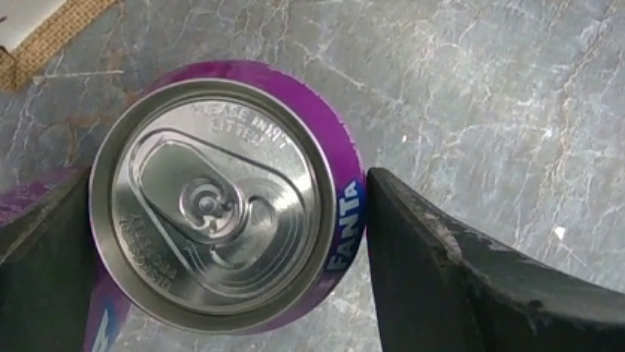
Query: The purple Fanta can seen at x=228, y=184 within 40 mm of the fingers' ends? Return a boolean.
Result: True
